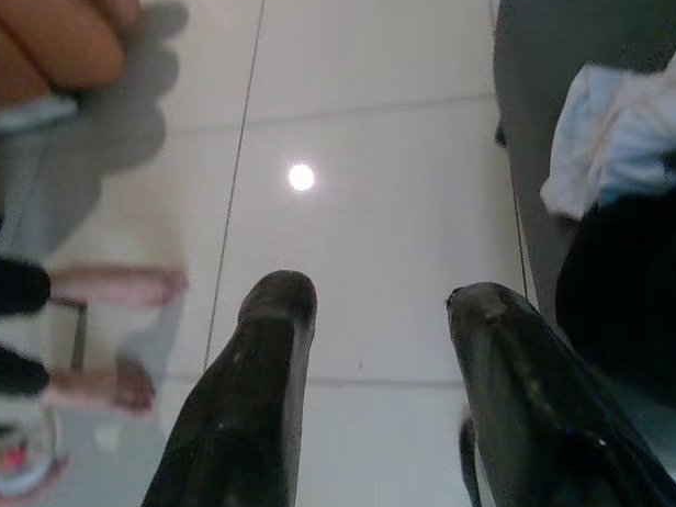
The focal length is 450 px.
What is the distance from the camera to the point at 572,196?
43.3cm

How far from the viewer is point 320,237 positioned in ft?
2.962

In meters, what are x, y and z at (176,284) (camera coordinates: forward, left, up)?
(0.897, 0.328, -0.065)

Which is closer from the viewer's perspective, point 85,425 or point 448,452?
point 448,452

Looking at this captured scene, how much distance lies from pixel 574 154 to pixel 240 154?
75.3cm

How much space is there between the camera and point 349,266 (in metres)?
0.870

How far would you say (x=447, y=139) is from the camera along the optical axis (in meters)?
0.908

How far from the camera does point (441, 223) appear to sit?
85.5 centimetres

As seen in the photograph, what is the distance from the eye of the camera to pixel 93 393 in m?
0.854

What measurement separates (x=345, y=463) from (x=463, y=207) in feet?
1.676

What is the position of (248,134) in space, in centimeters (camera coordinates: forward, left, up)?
(103.5, 20.9, 27.6)

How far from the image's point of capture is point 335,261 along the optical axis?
880 millimetres

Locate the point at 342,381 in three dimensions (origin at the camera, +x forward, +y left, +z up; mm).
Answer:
(796, -8, -231)

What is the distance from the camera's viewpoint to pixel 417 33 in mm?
1022

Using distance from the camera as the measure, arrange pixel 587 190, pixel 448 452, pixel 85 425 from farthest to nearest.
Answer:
pixel 85 425 → pixel 448 452 → pixel 587 190

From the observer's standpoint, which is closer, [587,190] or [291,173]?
[587,190]

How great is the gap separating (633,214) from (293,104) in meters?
0.821

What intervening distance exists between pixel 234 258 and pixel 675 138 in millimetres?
769

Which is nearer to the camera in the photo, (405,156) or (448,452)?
(448,452)

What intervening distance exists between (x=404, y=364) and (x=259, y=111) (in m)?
0.671

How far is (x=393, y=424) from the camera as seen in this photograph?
0.749 m

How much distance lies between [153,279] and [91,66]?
0.586 m

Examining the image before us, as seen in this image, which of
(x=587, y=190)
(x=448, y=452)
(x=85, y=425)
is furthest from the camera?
(x=85, y=425)
